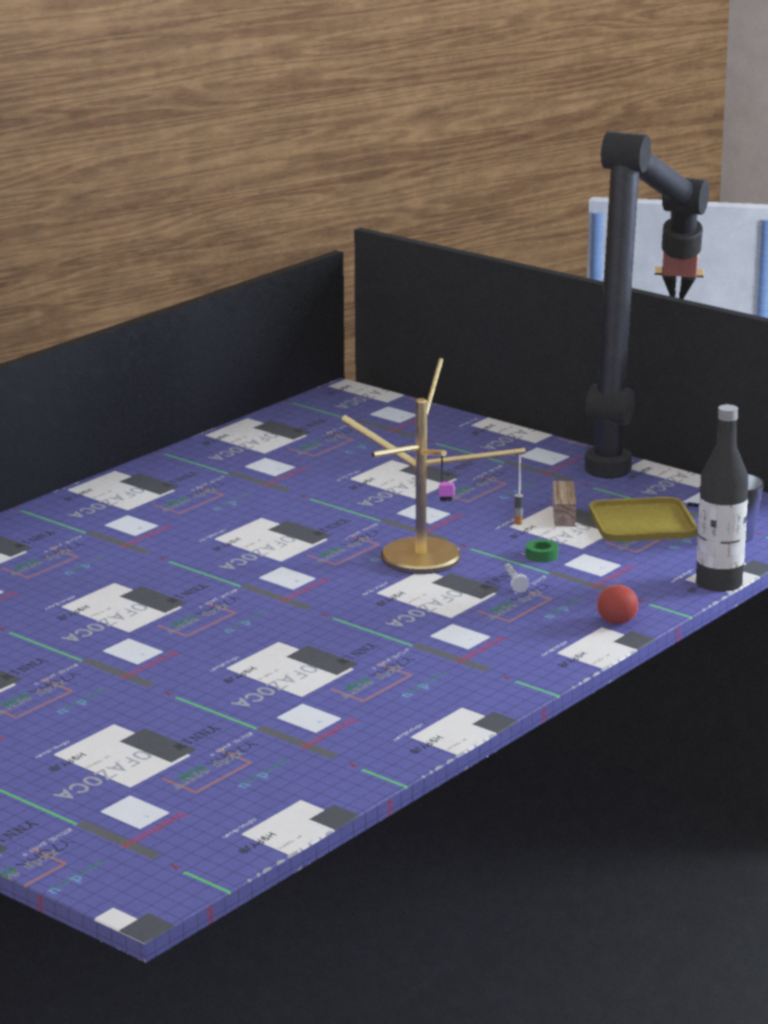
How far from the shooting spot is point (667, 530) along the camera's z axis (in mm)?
4235

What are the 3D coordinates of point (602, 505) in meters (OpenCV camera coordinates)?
(0.381, -0.011, 4.339)

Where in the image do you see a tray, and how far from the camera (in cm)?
(642, 519), 428.1 cm

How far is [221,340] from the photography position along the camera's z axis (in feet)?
15.332

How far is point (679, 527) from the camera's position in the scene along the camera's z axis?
424.7 cm

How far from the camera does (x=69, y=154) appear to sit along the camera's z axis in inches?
241.04

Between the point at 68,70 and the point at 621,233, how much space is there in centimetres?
216.0

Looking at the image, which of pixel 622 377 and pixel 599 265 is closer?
pixel 622 377

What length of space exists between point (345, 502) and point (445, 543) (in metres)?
0.278

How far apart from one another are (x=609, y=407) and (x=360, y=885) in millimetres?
968

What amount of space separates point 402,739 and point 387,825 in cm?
118.1

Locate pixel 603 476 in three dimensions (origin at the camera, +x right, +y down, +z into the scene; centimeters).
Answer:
(39.4, -6.4, 446.4)

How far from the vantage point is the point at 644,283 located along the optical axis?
565.5 centimetres

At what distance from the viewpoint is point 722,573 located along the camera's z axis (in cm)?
399.3

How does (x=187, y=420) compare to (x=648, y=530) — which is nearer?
(x=648, y=530)

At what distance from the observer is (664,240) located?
4637 mm

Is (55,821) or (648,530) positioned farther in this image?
(648,530)

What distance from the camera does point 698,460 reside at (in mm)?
4562
